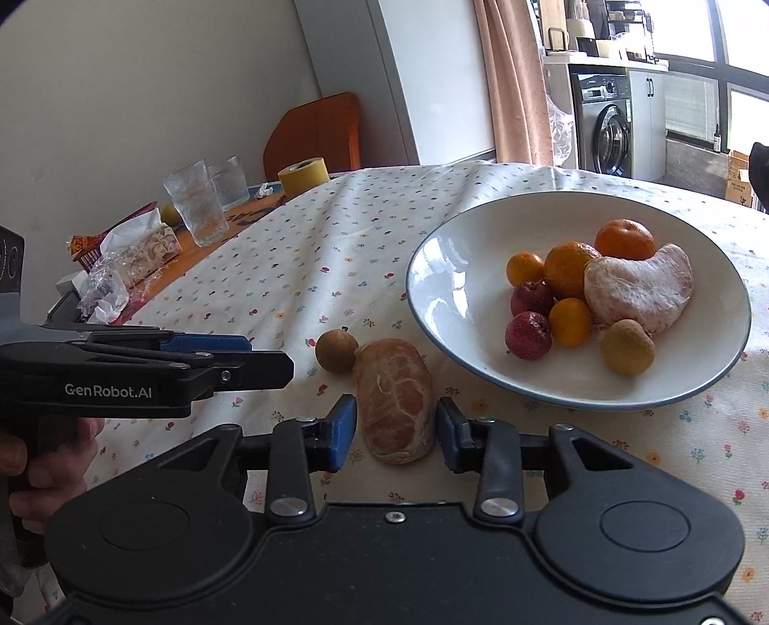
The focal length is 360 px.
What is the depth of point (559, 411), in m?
0.153
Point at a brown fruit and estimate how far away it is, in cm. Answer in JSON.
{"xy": [335, 348], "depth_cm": 19.8}
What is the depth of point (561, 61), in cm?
108.7
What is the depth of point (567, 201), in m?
0.249
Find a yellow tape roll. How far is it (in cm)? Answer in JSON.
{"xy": [303, 176], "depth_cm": 52.7}
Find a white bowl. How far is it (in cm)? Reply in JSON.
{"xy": [457, 287], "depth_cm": 22.4}
